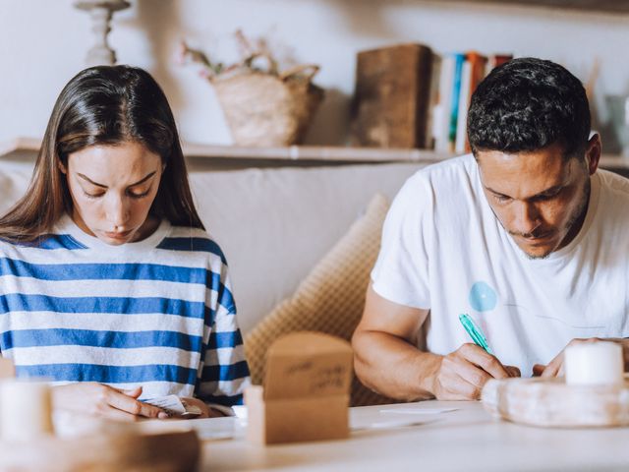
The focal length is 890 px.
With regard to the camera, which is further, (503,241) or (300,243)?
(300,243)

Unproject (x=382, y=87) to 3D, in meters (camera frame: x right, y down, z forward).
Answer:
(0.20, -0.43, 2.57)

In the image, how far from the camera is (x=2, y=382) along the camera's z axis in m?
0.78

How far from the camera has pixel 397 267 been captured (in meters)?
1.60

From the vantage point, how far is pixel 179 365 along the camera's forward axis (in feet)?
4.84

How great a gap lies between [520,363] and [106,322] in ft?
2.37

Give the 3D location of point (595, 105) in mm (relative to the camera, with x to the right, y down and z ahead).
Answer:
(937, -435, 2957)

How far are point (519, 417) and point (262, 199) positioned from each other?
1321 millimetres

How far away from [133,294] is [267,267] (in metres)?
0.60

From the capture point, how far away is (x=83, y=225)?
58.7 inches

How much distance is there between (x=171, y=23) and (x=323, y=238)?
2.62 ft

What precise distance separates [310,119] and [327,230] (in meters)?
0.45

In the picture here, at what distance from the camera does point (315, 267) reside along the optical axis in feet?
6.79

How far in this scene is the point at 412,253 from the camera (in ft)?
5.30

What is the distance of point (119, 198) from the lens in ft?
4.36

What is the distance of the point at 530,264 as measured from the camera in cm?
158

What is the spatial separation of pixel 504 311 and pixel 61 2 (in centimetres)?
147

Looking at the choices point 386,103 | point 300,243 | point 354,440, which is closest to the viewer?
point 354,440

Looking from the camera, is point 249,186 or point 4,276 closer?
point 4,276

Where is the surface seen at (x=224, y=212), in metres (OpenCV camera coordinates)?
(-0.21, -0.05, 2.08)

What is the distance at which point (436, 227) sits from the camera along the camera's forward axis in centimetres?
162

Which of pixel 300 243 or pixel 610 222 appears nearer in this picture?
pixel 610 222

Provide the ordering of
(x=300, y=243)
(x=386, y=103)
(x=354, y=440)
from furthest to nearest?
1. (x=386, y=103)
2. (x=300, y=243)
3. (x=354, y=440)
